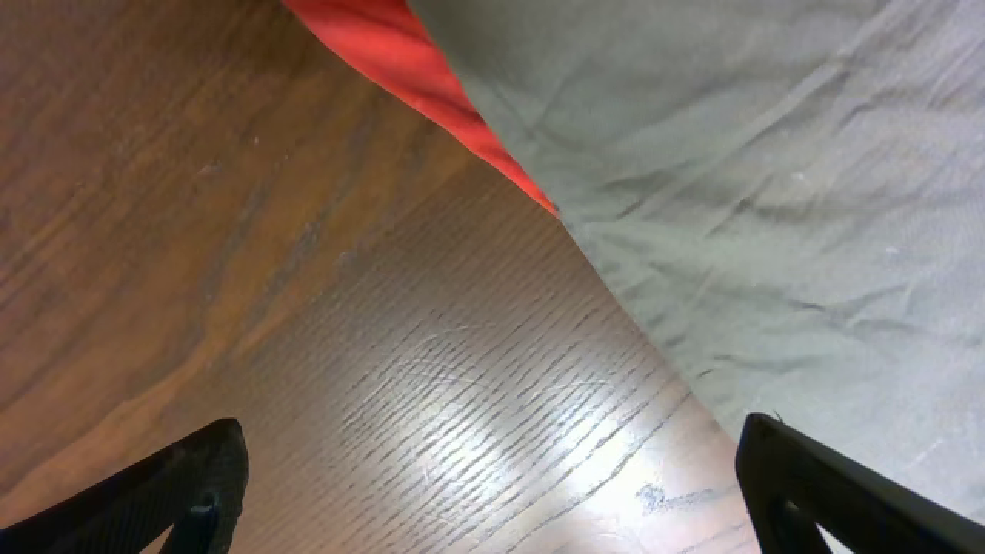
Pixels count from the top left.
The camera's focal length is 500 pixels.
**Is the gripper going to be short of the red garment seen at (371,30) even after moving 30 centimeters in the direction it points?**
No.

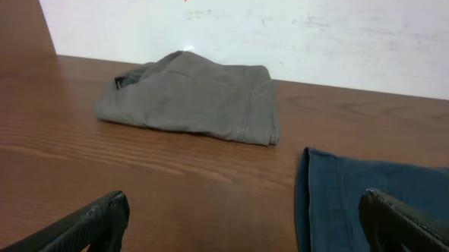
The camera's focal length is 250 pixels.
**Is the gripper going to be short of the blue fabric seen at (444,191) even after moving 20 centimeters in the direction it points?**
No.

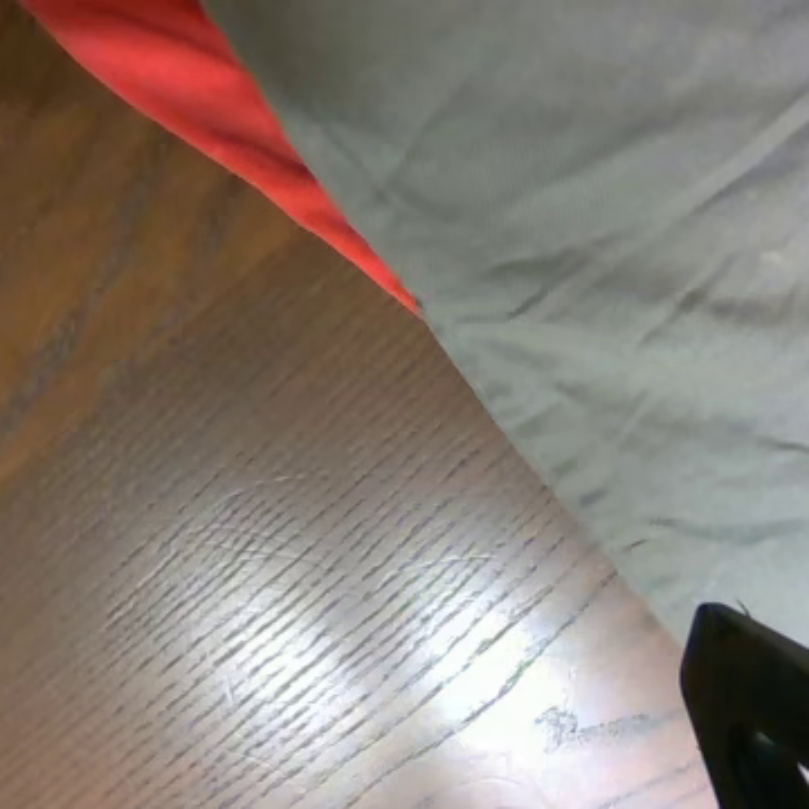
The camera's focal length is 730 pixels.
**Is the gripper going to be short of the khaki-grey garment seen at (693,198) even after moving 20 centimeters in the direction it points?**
No.

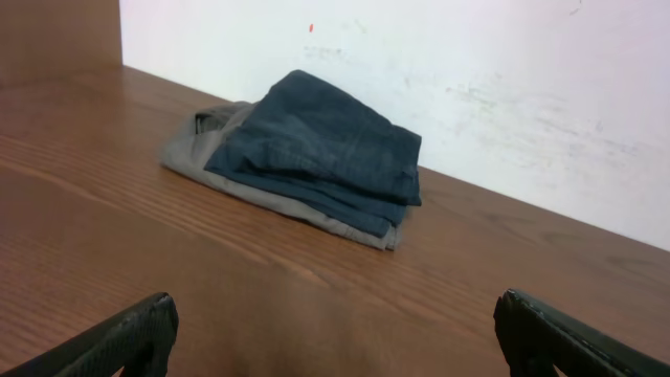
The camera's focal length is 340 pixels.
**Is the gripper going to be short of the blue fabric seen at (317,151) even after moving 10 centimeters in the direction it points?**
Yes.

